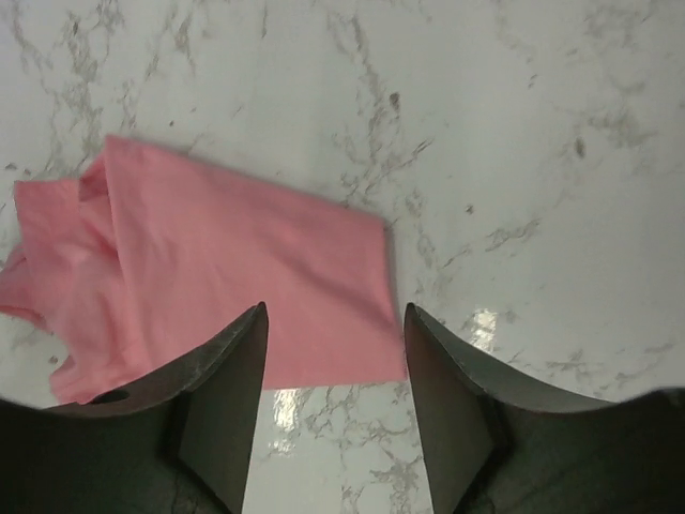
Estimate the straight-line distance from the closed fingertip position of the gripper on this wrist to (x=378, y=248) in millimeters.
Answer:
157

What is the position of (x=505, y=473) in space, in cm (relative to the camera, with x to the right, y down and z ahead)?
(2.4, 3.1, 6.0)

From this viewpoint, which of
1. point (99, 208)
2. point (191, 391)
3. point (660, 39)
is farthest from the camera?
point (99, 208)

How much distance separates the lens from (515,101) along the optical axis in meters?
0.282

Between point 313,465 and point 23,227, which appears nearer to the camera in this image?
point 313,465

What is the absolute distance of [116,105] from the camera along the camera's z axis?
358mm

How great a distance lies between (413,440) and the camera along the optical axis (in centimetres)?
29.7

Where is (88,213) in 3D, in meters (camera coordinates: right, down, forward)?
(-0.200, -0.035, 0.329)

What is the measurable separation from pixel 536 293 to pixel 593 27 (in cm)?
17.9

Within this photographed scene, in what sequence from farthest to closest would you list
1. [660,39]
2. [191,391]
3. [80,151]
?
1. [80,151]
2. [660,39]
3. [191,391]

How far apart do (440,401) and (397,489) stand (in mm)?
242

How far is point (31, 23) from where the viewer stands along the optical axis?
380 millimetres

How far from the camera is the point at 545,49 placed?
0.278m

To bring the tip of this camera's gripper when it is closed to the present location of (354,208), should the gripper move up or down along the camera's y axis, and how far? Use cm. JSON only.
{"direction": "up", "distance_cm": 5.7}

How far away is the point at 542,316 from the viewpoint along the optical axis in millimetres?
277

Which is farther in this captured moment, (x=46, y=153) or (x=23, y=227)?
(x=46, y=153)

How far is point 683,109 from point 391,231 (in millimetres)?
198

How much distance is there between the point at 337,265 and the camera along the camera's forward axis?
30.9 centimetres

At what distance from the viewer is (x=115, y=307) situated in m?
0.326

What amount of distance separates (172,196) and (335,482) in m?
0.251

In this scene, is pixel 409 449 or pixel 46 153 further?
pixel 46 153

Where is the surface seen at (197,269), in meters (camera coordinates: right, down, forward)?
(-0.112, 0.009, 0.327)

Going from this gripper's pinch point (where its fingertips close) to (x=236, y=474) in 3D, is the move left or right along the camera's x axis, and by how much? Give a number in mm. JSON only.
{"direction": "left", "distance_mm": 24}

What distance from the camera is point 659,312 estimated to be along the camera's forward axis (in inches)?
10.29

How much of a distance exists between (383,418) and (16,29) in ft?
1.550

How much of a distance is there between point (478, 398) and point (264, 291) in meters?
0.260

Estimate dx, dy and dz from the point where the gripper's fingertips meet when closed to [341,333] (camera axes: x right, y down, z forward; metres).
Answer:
(0.003, 0.034, 0.158)
